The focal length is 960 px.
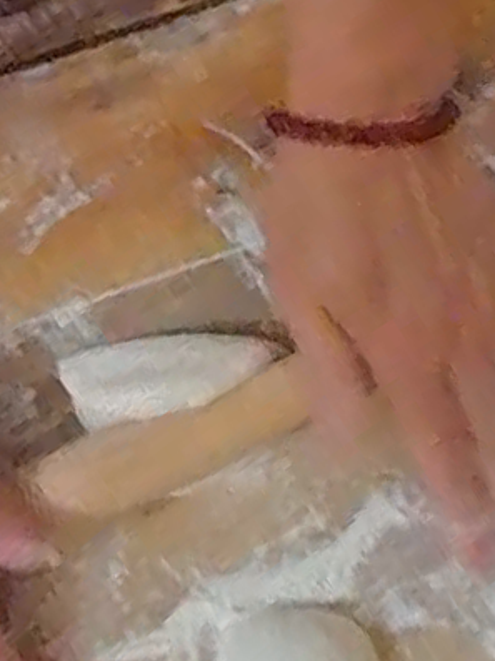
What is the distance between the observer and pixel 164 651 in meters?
0.368

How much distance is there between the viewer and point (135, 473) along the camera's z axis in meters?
0.382

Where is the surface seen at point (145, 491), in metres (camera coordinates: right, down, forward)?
(-0.038, 0.060, 0.380)

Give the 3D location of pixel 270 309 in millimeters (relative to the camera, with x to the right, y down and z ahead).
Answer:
(9, -9, 386)

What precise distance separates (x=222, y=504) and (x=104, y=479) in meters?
0.046

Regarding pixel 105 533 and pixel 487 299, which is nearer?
pixel 487 299

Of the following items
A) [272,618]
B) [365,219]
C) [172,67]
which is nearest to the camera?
[365,219]

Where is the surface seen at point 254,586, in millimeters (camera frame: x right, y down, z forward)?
(3, 92, 366)

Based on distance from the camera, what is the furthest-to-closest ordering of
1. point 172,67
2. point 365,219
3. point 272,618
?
point 172,67 → point 272,618 → point 365,219

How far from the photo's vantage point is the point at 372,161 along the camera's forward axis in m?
0.311

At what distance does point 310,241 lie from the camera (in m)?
0.320

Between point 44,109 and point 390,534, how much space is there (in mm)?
221

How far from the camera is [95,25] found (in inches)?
16.89

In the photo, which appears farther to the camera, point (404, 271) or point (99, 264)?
point (99, 264)

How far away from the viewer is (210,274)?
389 mm

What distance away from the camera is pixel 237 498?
0.374 m

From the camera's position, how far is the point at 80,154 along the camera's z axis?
15.72 inches

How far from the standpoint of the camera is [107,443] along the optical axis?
0.384m

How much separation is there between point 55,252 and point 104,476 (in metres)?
0.089

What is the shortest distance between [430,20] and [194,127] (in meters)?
0.109

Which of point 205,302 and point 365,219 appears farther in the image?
point 205,302

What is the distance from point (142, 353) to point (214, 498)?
6.4 cm

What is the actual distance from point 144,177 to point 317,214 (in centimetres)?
10.5
